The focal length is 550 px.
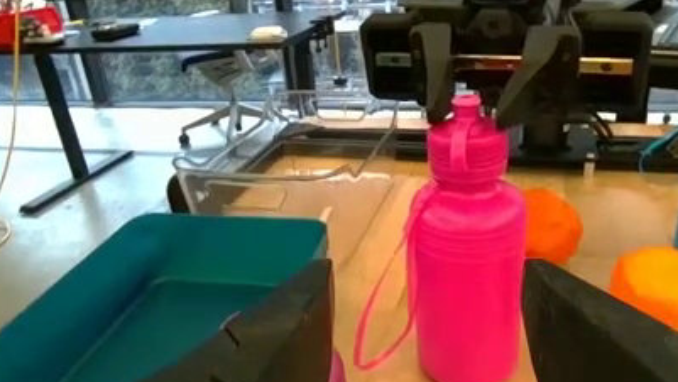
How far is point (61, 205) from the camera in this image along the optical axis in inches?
108.82

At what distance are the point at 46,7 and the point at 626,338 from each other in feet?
8.952

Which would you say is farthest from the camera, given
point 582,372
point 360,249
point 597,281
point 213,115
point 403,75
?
point 213,115

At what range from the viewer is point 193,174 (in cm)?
50.9

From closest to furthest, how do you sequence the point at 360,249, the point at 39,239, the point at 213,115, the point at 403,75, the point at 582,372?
the point at 582,372 → the point at 403,75 → the point at 360,249 → the point at 39,239 → the point at 213,115

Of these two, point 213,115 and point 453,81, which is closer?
point 453,81

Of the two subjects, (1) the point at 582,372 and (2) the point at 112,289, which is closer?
(1) the point at 582,372

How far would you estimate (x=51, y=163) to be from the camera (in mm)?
3244

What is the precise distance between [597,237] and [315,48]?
6.783 ft

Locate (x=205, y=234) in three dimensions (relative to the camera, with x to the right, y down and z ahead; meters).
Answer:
(-0.118, 0.038, 0.494)

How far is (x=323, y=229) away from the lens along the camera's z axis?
1.492 ft

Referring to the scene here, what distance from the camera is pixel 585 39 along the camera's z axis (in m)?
0.321

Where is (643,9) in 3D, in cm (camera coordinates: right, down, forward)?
(62.5, -37.4, 108.0)

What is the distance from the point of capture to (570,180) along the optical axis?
2.082 feet

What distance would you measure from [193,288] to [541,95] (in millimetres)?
349

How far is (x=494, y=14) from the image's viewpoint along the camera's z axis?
0.331 m

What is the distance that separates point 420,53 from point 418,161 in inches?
15.63

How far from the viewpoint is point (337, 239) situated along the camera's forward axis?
0.539 metres

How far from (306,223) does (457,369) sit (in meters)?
0.175

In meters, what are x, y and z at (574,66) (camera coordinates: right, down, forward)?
(0.131, -0.069, 0.297)

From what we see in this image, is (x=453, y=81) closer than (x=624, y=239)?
Yes

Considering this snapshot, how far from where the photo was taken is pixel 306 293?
0.089 metres

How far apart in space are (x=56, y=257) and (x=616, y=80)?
2.402 metres
